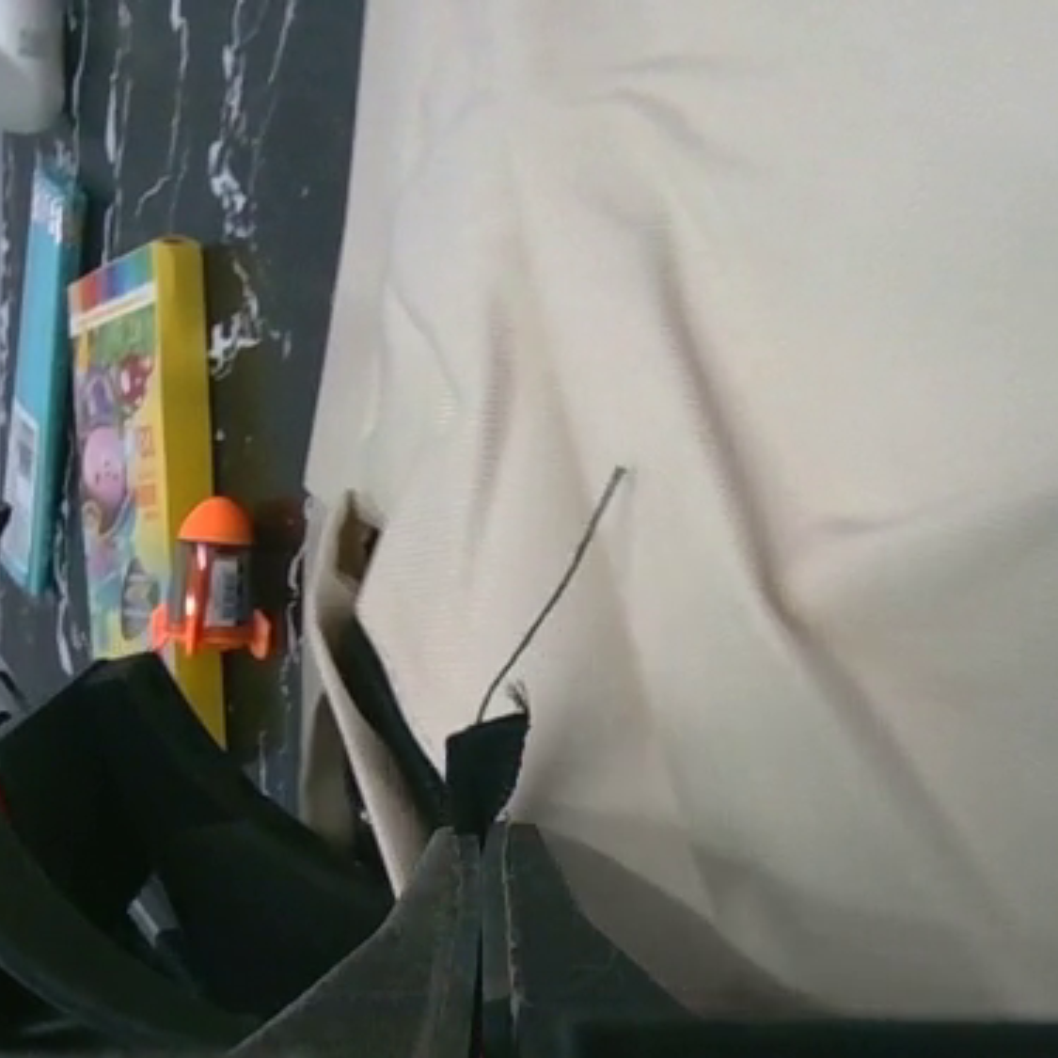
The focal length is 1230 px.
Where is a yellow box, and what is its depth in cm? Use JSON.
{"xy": [139, 379], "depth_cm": 41.6}
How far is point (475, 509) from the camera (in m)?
0.276
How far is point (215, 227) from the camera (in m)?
0.400
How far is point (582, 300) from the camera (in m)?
0.244
